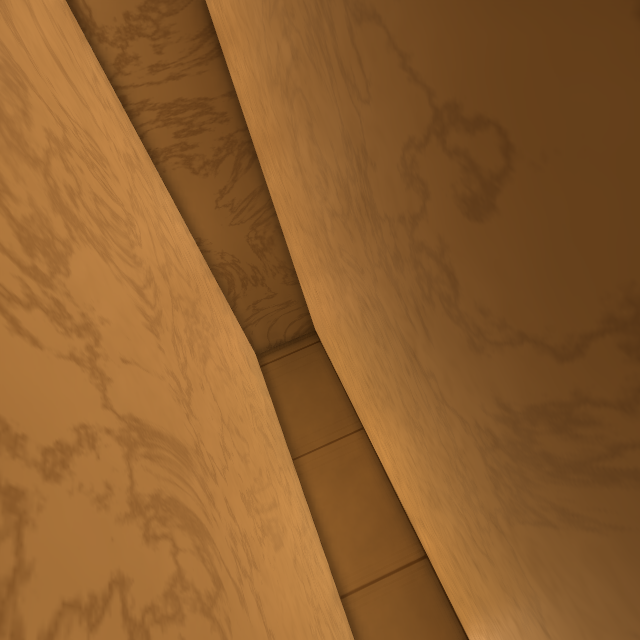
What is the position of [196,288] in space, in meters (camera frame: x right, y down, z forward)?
(-0.260, -0.066, 0.922)

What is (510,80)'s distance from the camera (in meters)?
0.168

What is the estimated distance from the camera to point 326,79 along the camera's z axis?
0.373m

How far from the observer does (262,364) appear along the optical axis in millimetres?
1650

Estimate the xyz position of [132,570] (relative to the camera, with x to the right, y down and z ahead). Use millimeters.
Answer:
(-108, 144, 251)

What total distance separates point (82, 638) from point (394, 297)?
0.351 metres

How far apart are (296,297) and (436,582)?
94.5cm

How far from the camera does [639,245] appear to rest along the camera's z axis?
14.2 cm

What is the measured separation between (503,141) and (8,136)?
1.147ft

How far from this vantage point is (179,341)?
585mm

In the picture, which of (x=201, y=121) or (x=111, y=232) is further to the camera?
(x=201, y=121)

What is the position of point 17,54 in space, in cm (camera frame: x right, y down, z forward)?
(-29.5, -25.9, 42.7)

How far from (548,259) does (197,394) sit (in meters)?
0.468

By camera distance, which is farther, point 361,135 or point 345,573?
point 345,573

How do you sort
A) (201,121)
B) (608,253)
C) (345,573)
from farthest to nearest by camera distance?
1. (345,573)
2. (201,121)
3. (608,253)

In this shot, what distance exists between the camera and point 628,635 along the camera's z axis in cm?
25.9

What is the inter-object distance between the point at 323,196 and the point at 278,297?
0.962m

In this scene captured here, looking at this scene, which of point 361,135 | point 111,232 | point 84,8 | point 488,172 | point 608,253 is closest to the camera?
point 608,253

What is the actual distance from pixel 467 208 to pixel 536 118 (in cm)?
7.5

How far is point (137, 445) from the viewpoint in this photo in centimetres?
32.6

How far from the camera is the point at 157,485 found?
0.331m

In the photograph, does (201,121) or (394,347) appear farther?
(201,121)

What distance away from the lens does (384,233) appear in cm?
39.2
